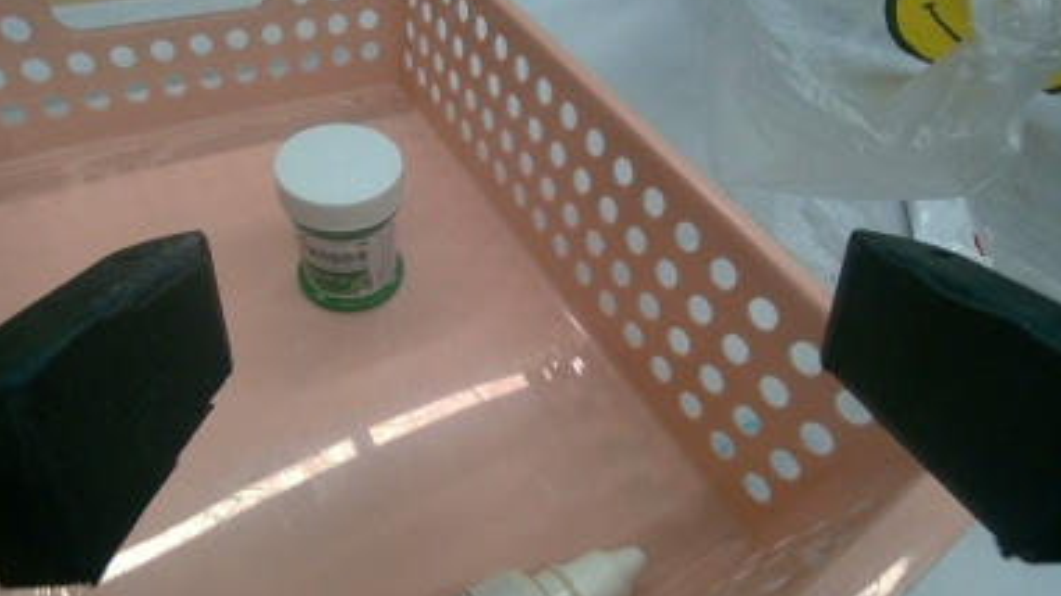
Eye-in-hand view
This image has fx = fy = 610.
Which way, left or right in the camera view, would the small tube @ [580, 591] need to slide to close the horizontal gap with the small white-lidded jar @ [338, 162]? Left.
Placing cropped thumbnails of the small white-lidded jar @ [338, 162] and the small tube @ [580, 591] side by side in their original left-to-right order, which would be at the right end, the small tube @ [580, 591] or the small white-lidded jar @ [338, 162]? The small tube.
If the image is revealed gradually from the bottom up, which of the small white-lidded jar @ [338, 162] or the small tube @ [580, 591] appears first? The small tube.
